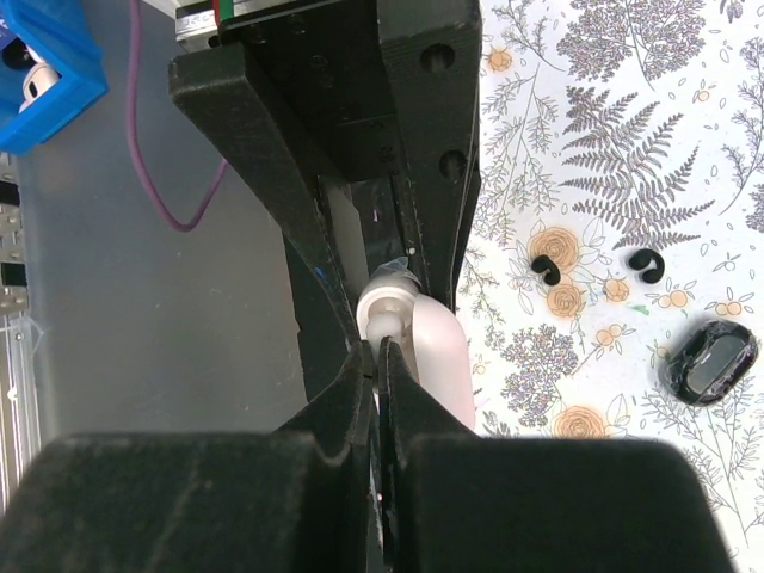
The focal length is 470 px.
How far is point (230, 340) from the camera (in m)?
0.488
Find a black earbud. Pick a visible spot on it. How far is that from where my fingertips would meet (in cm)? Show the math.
Where the fingertips would meet: at (378, 352), depth ≈ 14.9 cm
Black earbud: at (642, 257), depth ≈ 35.6 cm
Forward = object depth − fingertip depth = 35.6 − 14.9 = 20.7 cm
Right of the fingertips ≈ 20.1 cm
Down from the fingertips ≈ -4.6 cm
Distance = √(forward² + right² + down²) = √(20.7² + 20.1² + (-4.6)²) = 29.2 cm
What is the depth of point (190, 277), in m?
0.509
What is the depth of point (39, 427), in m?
0.584
